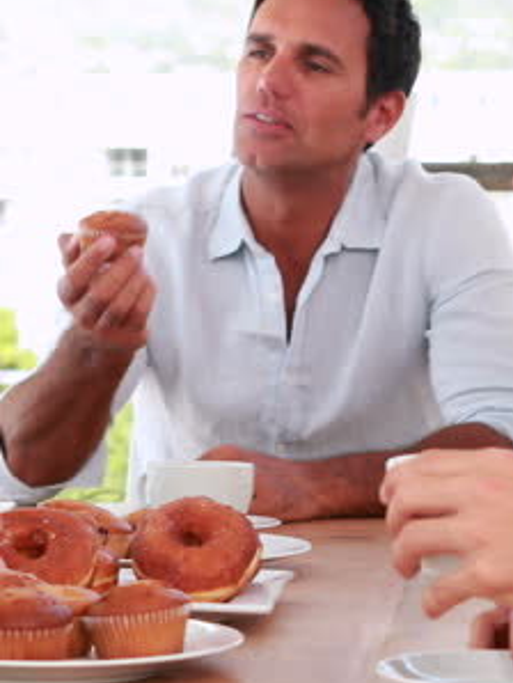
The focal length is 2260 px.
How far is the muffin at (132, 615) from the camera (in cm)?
127.7
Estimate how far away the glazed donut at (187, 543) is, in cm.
148.8
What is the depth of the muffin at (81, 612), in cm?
128.4
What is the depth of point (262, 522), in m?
1.984
